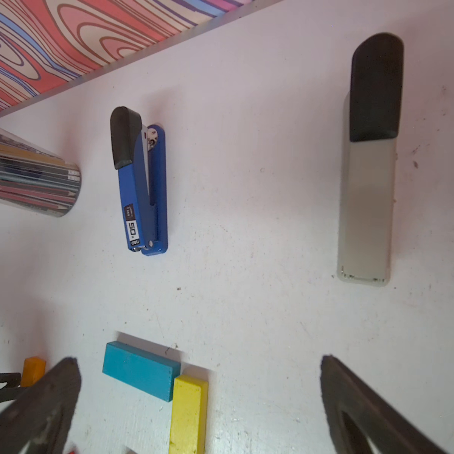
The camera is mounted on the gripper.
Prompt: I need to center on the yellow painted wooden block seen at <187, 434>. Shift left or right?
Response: That's left.

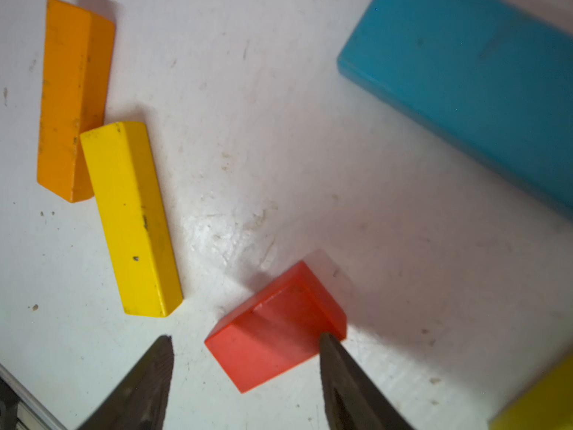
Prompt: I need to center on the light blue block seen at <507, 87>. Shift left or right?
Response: That's right.

